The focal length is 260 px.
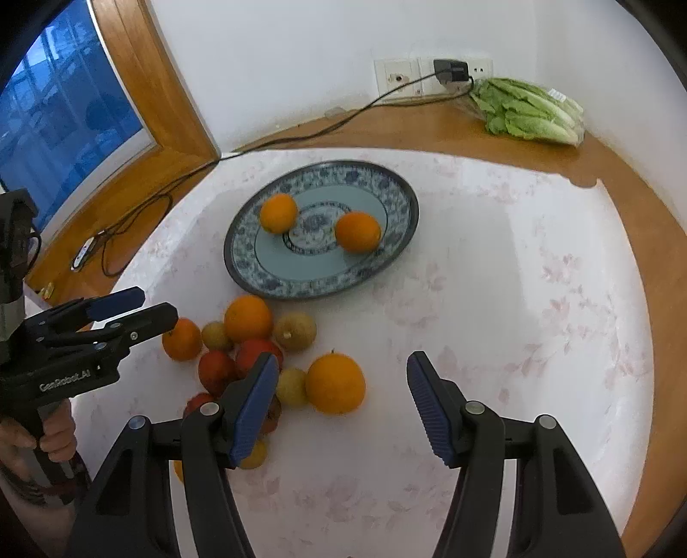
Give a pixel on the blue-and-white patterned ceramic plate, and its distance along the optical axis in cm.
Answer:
[399,223], 20.7 cm

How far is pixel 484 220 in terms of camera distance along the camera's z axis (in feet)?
0.671

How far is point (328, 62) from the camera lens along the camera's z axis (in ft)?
1.119

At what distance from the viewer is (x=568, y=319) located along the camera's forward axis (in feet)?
0.454

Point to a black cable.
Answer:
(301, 137)

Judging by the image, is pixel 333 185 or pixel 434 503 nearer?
pixel 434 503

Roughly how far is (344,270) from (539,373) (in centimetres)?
15.7

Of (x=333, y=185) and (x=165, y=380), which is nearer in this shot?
(x=165, y=380)

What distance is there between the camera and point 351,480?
0.124 m

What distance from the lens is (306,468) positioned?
0.132 meters

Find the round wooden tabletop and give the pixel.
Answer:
(636, 206)

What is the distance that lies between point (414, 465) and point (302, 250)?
0.181m

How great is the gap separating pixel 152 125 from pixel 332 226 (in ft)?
1.414

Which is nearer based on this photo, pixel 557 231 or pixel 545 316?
pixel 545 316

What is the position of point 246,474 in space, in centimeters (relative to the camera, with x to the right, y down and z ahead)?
(-6.3, 12.1, 13.3)

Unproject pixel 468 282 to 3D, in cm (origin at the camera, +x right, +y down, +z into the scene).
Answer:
(9.0, -0.4, 17.7)

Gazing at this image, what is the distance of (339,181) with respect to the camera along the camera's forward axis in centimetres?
26.2

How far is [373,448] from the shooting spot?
0.133 metres

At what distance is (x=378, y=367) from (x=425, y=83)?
0.521 metres

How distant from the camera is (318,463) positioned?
13.3 centimetres
